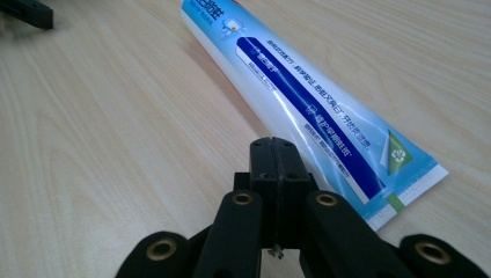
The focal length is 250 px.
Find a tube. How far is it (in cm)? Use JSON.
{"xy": [301, 99], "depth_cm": 12.7}
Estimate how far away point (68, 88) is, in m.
0.19
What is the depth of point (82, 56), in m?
0.21
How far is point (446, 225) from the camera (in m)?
0.11
